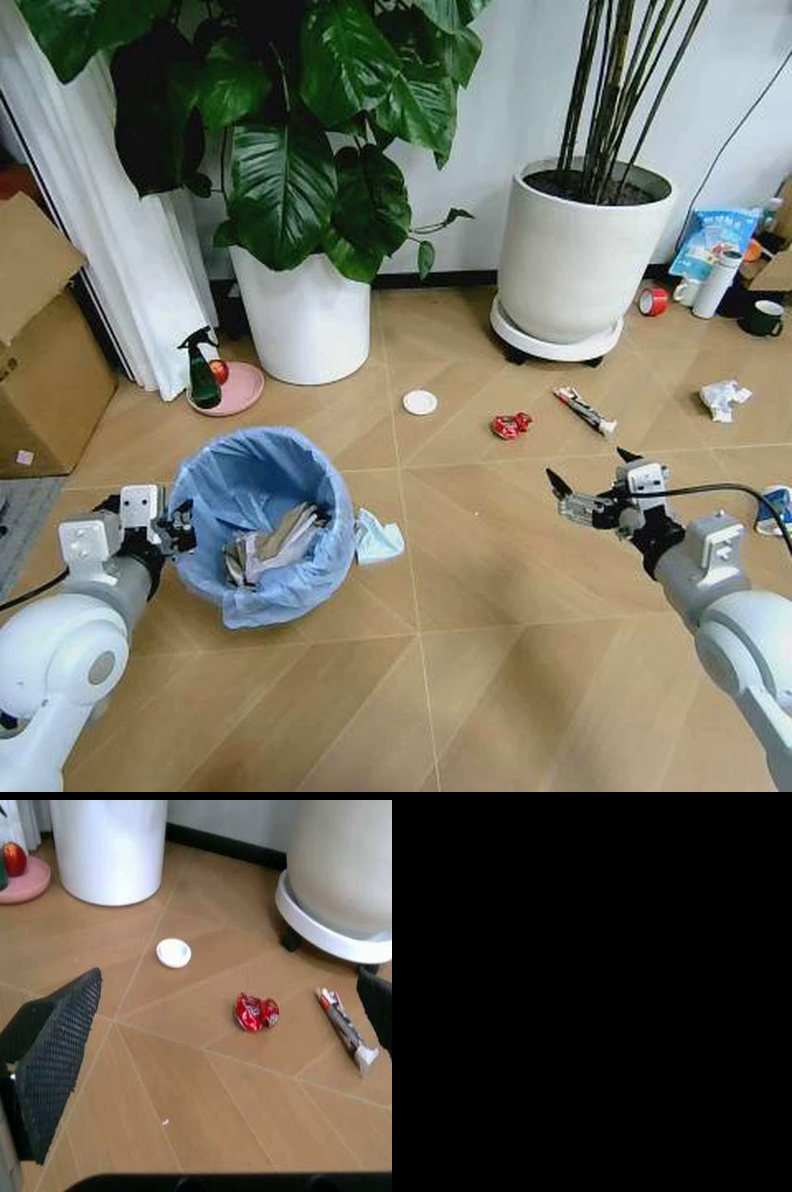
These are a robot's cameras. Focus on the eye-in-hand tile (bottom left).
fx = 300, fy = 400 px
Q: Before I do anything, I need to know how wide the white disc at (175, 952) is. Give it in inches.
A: Best guess: 3.8 inches.
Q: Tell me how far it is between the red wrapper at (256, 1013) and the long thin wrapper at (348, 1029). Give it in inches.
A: Straight line: 8.6 inches.
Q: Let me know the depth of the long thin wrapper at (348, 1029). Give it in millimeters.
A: It's roughly 676 millimeters from the lens.
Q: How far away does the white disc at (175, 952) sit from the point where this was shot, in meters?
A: Around 0.801 meters.
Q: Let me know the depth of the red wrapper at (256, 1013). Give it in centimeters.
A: Depth: 66.0 centimeters.
